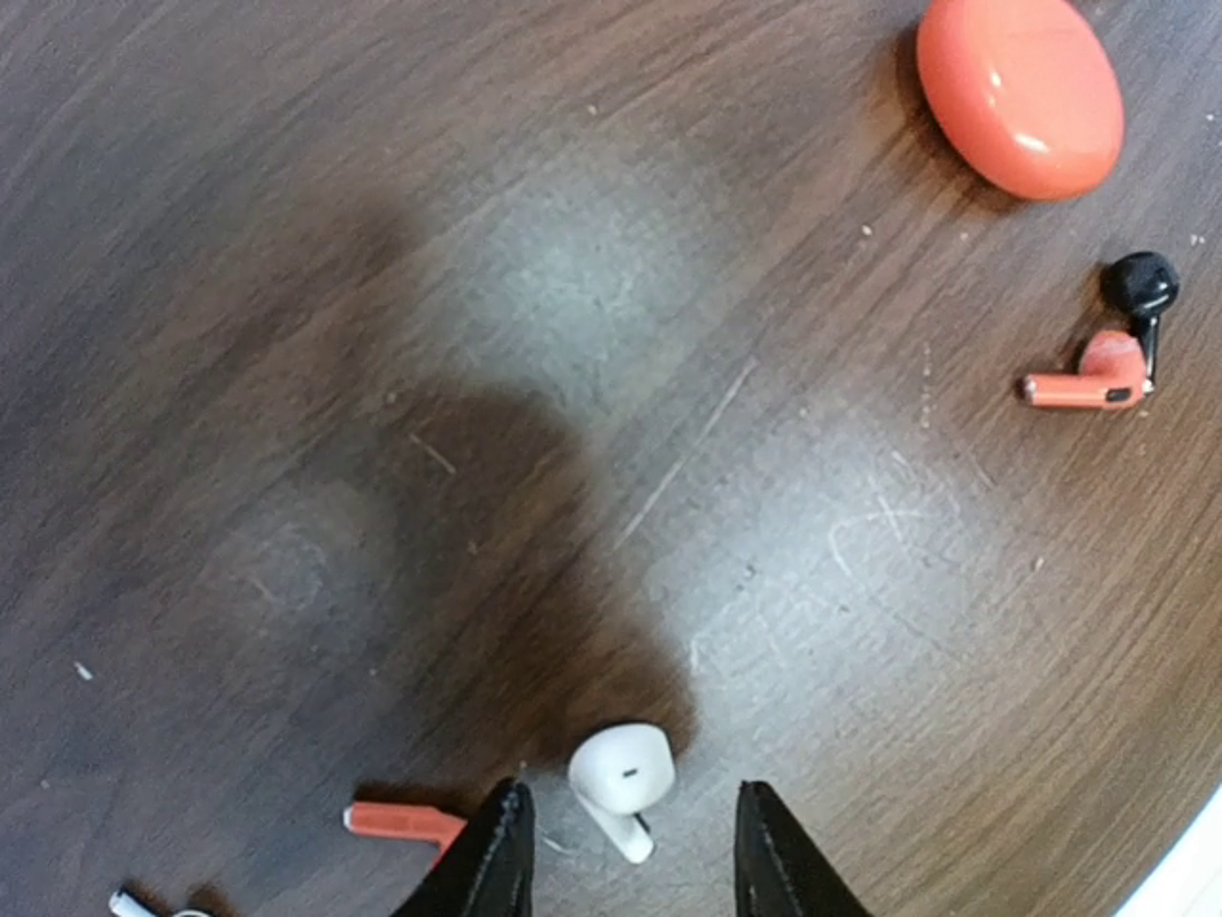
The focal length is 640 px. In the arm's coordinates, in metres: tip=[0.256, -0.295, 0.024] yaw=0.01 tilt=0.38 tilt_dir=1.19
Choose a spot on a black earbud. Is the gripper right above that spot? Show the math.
Black earbud: at (1142, 281)
Where the gripper would land: (626, 784)
Offset right in the picture ~ 0.114 m
Offset up in the picture ~ 0.095 m
Picture right, in the arm's axes = (cos(yaw), sin(yaw)) = (cos(0.01), sin(0.01)) = (1.000, 0.010)
Picture up, in the arm's axes = (-sin(yaw), cos(yaw)) = (-0.010, 1.000)
Move = offset right * picture right + offset up * picture up = 0.114 * (1.000, 0.010) + 0.095 * (-0.010, 1.000) = (0.113, 0.096) m
Target = tip + move = (0.256, -0.295) + (0.113, 0.096) = (0.369, -0.199) m
Length of the move = sqrt(0.113**2 + 0.096**2) = 0.148 m
Lined up (within 0.02 m)? 0.148 >= 0.02, so no
